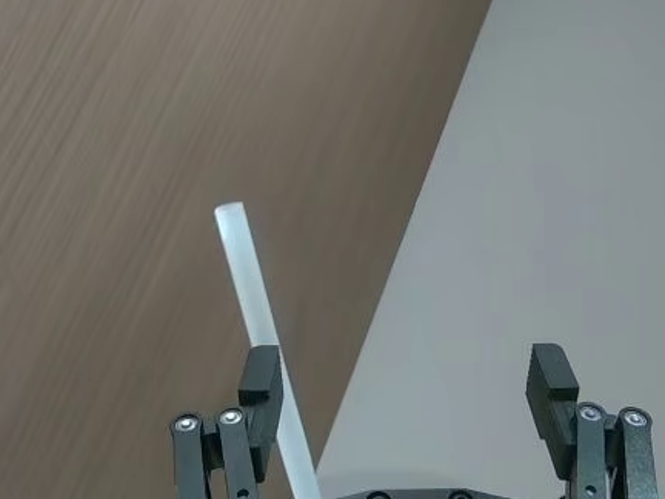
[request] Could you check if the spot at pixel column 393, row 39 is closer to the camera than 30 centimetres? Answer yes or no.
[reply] No.
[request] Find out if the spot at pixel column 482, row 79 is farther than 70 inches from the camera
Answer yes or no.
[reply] No.
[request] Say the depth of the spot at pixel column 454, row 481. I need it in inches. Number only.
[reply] 29.8
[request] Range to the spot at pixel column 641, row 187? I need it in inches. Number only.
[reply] 29.9
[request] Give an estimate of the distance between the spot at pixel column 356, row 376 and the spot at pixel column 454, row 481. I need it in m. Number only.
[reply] 0.195
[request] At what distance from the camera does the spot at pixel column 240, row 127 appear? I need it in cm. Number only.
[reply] 53.2
